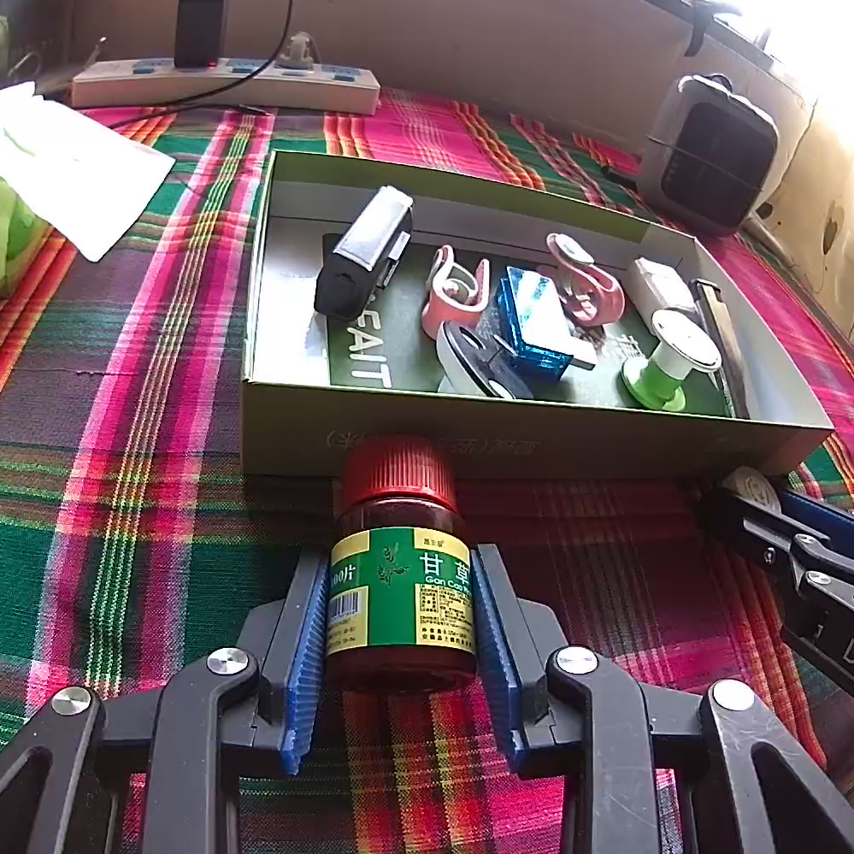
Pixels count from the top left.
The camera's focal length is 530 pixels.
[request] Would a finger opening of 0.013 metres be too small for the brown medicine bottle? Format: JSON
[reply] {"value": true}
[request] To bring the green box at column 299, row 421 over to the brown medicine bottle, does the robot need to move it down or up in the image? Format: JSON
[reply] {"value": "down"}
